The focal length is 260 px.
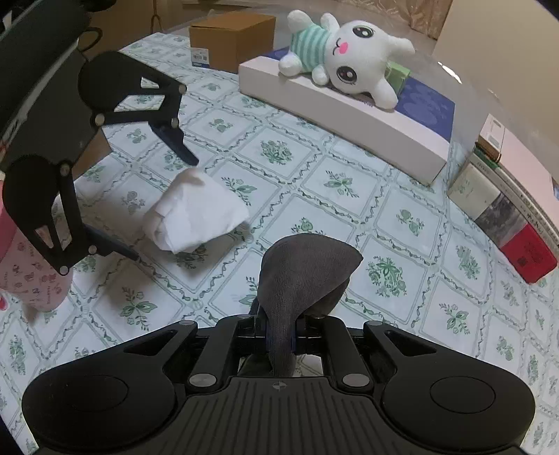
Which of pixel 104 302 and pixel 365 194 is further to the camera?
pixel 365 194

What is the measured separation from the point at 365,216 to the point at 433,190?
135 mm

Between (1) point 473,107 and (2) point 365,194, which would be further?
(1) point 473,107

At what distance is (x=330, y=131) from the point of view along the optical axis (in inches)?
14.46

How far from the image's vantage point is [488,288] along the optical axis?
0.858 feet

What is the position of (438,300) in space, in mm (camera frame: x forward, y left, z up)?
(251, -181, -66)

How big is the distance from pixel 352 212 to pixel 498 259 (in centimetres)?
24.7

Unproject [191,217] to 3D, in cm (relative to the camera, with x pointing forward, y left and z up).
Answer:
(21.8, 7.6, 2.1)

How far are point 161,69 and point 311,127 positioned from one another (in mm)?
385

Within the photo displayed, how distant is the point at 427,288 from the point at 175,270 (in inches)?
10.77

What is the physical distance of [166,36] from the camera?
1.804 feet

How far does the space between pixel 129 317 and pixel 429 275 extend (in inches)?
12.87

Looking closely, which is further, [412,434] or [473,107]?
[473,107]

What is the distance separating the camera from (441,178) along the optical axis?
346 mm

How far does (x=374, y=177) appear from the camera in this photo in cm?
32.7

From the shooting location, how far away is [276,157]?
0.333 meters

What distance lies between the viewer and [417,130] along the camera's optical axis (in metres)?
0.312

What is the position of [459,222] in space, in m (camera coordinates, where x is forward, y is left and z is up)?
(0.309, -0.258, 0.028)

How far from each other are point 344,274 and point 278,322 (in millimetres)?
47

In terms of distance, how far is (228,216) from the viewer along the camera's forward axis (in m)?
0.235

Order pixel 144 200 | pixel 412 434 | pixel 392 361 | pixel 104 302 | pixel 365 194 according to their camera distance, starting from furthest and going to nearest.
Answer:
1. pixel 365 194
2. pixel 144 200
3. pixel 104 302
4. pixel 392 361
5. pixel 412 434

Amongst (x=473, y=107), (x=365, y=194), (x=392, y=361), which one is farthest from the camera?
(x=473, y=107)

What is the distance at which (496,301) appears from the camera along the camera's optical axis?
253 mm
